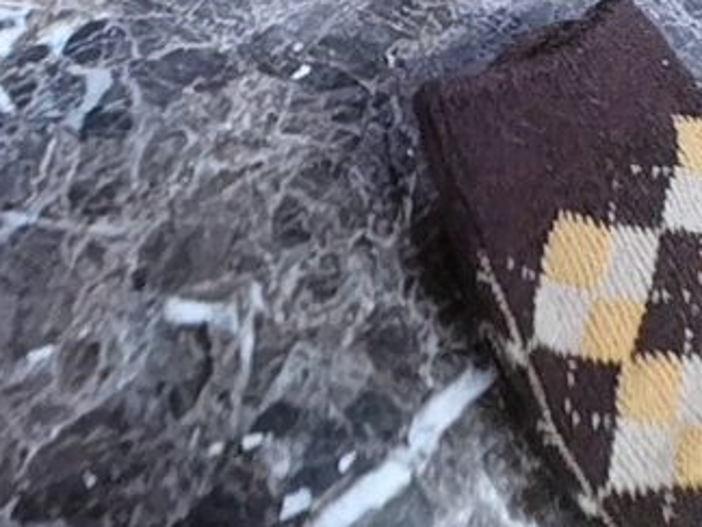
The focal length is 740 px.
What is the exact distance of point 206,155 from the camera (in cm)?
11.8

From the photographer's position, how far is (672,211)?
5.09 inches

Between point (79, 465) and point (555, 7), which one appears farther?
point (555, 7)

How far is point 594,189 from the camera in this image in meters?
0.123

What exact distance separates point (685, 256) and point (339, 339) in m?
0.066

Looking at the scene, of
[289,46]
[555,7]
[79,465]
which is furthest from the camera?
[555,7]

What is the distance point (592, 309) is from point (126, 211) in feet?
0.251

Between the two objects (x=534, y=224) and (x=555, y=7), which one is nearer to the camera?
(x=534, y=224)

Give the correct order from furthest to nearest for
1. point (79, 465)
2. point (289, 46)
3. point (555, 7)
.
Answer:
point (555, 7) > point (289, 46) > point (79, 465)

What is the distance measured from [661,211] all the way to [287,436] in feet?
0.254

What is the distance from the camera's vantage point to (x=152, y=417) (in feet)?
0.350

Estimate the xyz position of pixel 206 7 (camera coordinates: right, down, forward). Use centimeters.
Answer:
(-2.4, -4.5, 12.4)

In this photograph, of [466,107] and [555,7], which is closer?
[466,107]

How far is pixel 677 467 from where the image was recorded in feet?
0.366

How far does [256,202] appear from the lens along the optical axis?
0.389 ft

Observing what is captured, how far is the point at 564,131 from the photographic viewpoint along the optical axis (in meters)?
0.121

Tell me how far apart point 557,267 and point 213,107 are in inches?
2.43

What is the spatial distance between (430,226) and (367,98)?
25mm

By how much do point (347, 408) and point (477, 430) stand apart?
0.91 inches

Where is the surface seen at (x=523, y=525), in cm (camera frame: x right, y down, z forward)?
(3.0, 4.4, 12.0)

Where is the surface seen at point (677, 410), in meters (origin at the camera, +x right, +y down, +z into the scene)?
(0.056, 0.024, 0.118)

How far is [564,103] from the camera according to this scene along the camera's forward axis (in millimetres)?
122

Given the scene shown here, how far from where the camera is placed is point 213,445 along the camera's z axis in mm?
108
